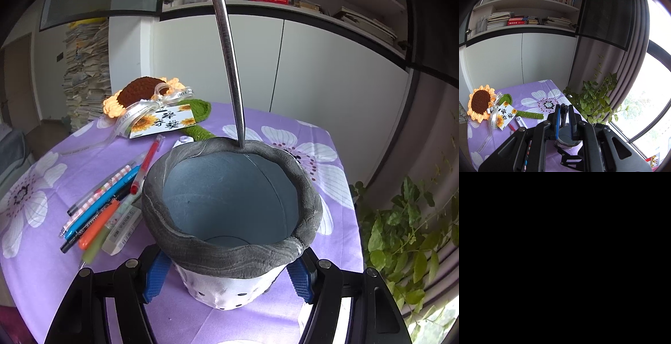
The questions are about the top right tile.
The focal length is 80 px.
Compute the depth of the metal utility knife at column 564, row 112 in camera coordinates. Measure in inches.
4.8 in from the camera.
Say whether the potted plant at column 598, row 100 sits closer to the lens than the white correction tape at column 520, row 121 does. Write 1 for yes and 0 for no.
0
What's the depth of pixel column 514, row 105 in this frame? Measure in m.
Maybe 0.326 m.
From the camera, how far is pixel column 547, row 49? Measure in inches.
25.0 in or so.
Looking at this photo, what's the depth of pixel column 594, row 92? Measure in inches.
Close to 23.4 in.
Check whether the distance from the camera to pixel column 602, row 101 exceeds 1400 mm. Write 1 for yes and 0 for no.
0
